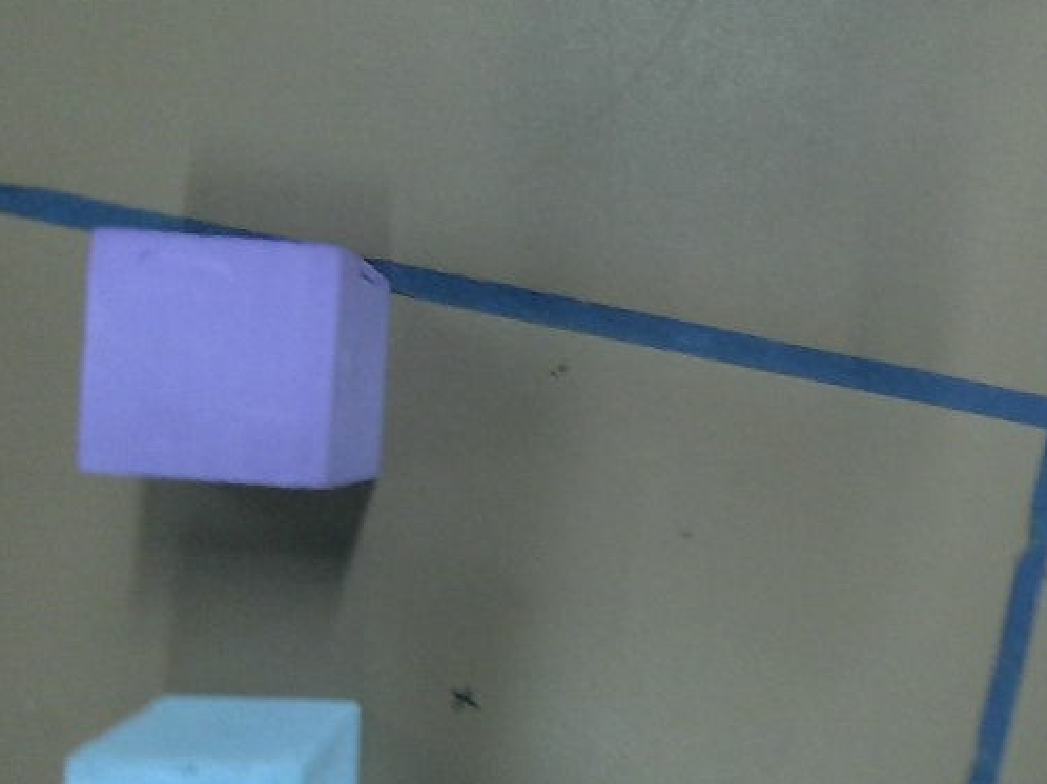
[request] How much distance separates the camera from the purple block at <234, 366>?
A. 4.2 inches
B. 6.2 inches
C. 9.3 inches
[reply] C. 9.3 inches
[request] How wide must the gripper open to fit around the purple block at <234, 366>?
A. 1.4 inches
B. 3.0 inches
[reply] B. 3.0 inches
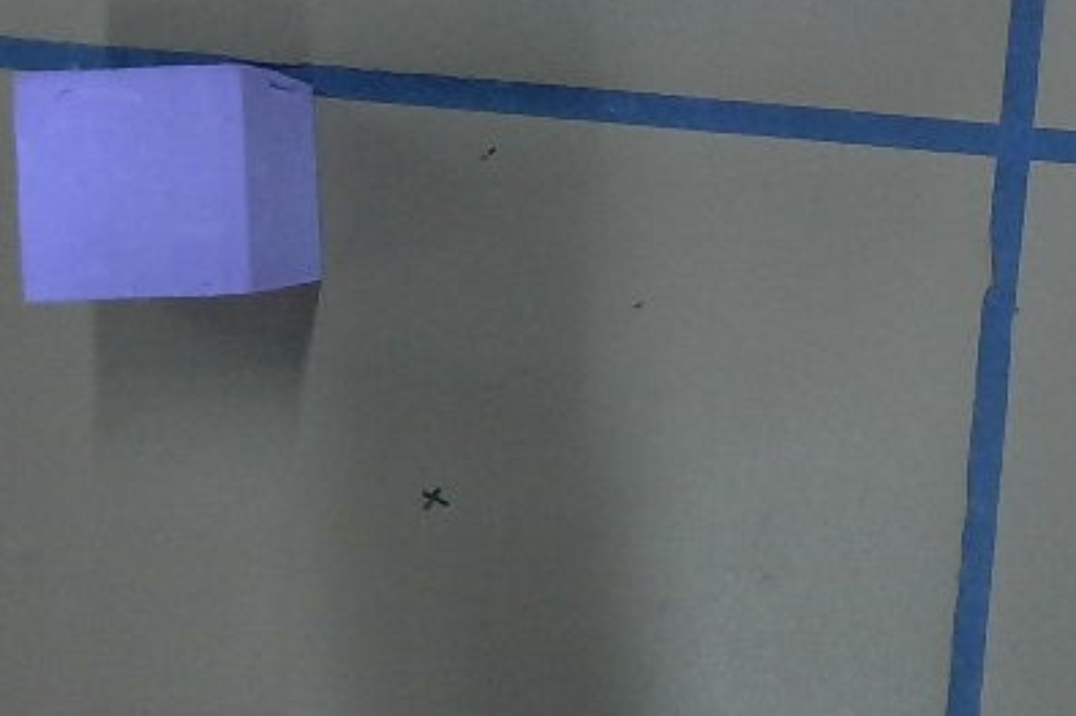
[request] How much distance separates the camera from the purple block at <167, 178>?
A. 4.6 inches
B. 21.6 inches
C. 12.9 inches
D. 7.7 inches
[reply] C. 12.9 inches
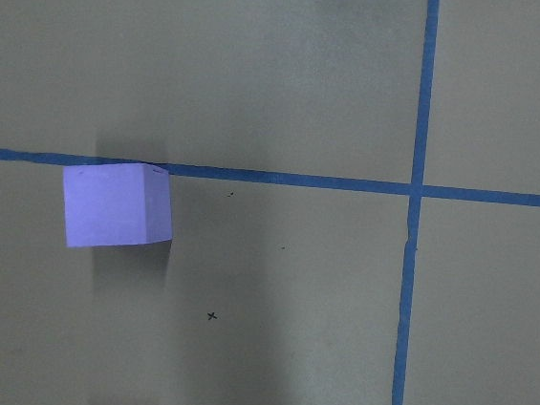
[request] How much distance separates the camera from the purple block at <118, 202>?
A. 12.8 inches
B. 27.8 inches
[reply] A. 12.8 inches
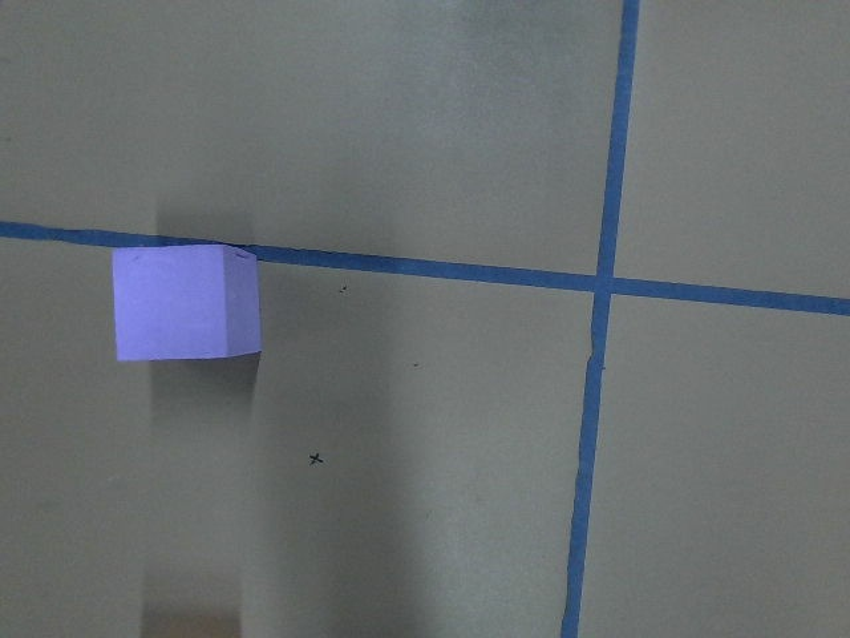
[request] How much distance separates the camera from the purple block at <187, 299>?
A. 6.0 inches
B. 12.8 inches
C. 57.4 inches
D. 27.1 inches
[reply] B. 12.8 inches
